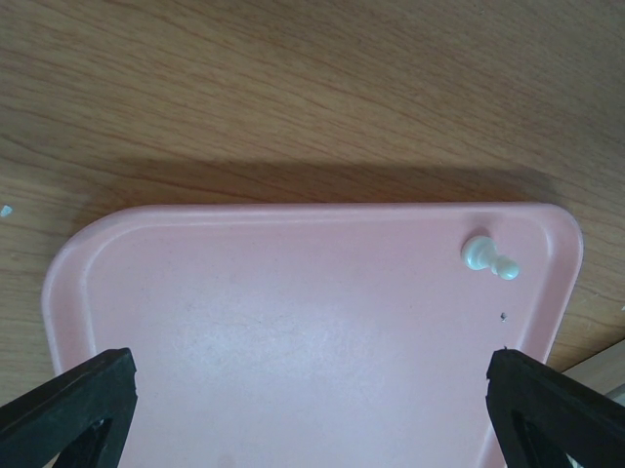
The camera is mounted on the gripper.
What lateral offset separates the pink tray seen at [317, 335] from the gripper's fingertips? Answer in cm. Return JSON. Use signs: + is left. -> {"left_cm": -0.3}
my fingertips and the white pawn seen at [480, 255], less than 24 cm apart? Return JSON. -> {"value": true}
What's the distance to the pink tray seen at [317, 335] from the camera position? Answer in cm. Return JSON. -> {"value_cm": 16.6}
